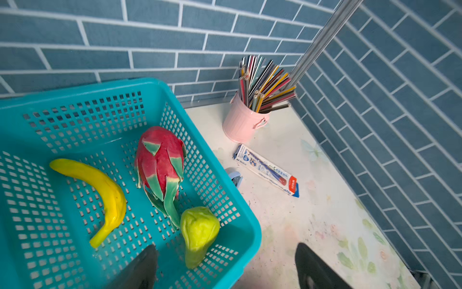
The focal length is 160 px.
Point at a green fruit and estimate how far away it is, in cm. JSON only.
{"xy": [199, 224], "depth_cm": 26.8}
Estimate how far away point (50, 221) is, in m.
0.232
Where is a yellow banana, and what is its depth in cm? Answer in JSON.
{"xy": [73, 169], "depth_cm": 26.9}
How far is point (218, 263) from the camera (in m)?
0.246
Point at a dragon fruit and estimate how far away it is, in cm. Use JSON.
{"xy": [161, 153], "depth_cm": 26.9}
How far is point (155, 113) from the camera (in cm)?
35.3
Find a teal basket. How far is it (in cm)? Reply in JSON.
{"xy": [85, 123], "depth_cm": 28.9}
